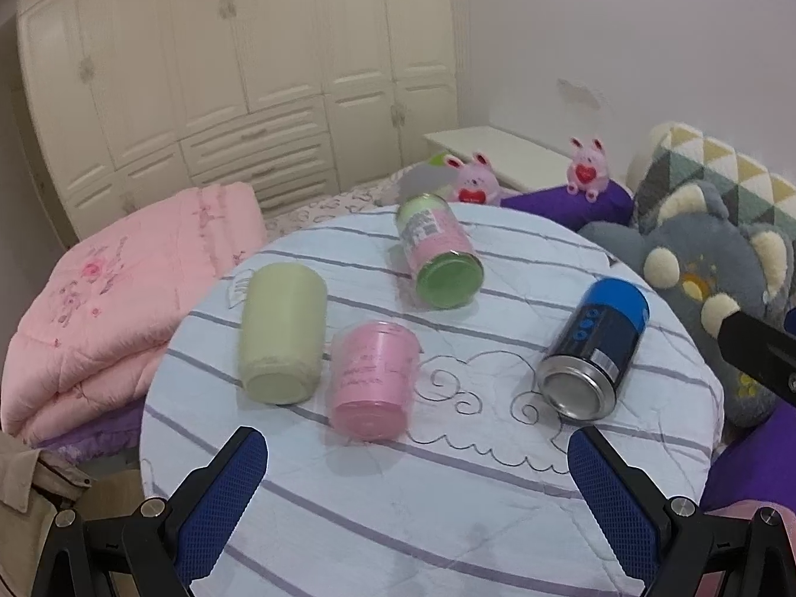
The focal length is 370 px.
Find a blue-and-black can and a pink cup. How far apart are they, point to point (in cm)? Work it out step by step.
Blue-and-black can: pixel (582, 372), depth ≈ 22.4 cm
Pink cup: pixel (375, 358), depth ≈ 24.5 cm
Difference in the image plane ≈ 13.9 cm
Depth difference = 24.5 − 22.4 = 2.1 cm
Total distance = √(difference in the image plane² + depth difference²) = √(13.9² + 2.1²) = 14.1 cm
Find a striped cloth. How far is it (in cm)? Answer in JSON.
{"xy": [437, 564], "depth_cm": 18.9}
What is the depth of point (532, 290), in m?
0.366
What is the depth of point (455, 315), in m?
0.349
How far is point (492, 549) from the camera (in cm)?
19.2
